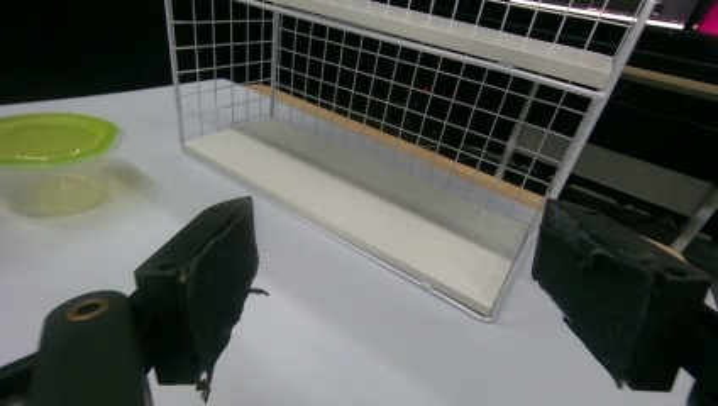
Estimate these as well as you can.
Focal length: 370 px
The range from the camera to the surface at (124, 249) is 30.3 centimeters.
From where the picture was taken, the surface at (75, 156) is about 30.0 centimeters away.
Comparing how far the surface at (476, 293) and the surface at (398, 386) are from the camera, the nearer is the surface at (398, 386).
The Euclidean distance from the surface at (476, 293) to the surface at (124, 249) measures 29.5 centimeters.
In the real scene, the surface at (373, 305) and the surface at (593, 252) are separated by 24.1 centimeters, point to point.
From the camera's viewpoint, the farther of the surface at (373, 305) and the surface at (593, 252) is the surface at (373, 305).
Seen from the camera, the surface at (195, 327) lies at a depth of 6.7 centimeters.
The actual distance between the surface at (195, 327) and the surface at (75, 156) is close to 31.5 centimeters.
